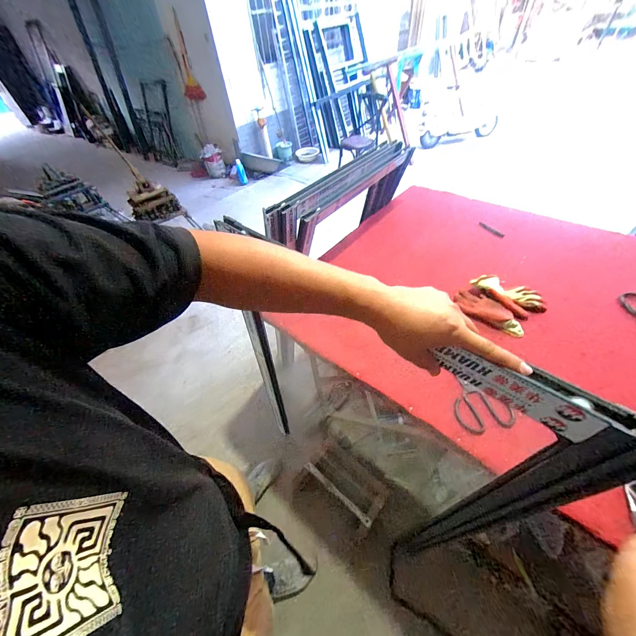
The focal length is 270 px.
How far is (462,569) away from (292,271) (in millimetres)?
1516

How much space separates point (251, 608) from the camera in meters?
0.498

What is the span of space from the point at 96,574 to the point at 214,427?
1572 mm

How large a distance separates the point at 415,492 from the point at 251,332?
0.974m

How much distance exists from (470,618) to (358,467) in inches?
24.80

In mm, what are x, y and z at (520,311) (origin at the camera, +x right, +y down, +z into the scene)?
(658, -21, 890)

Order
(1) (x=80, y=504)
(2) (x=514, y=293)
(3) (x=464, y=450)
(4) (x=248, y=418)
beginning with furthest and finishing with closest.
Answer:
(4) (x=248, y=418)
(2) (x=514, y=293)
(3) (x=464, y=450)
(1) (x=80, y=504)

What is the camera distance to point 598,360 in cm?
79.6

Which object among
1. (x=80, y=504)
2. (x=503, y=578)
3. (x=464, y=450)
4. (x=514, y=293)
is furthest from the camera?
(x=503, y=578)

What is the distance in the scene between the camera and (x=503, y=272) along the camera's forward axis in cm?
111.1

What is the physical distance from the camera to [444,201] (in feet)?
4.610

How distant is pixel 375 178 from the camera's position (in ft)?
3.729

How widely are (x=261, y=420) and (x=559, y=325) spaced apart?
1.487 metres

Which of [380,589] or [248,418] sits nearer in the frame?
[380,589]

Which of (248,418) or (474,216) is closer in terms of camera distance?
(474,216)

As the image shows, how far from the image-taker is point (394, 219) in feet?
4.452

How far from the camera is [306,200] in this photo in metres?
0.925

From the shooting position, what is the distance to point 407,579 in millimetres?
1118

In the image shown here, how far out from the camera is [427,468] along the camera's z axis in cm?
114.4

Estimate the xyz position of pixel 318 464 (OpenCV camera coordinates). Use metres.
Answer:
(0.005, 0.715, 1.340)

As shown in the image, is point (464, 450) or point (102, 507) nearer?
point (102, 507)

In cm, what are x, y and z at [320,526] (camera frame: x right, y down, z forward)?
(1.2, 97.4, 128.0)

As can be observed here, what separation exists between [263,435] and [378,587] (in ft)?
2.795
